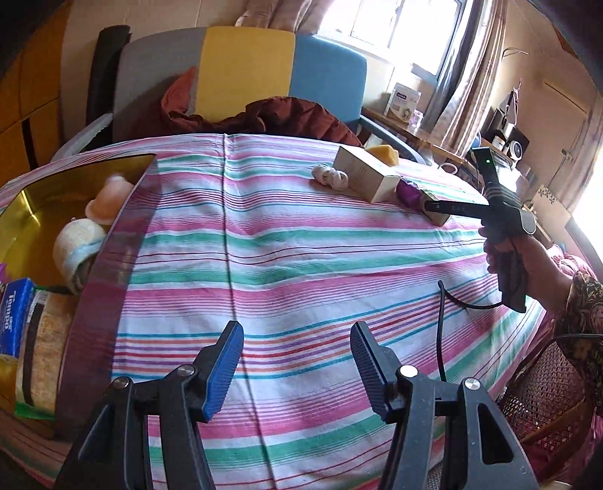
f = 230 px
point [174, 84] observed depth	0.530 meters
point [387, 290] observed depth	0.204 meters
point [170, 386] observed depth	0.063 meters
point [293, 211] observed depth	0.256 meters
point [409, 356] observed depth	0.160 meters
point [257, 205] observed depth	0.252 meters
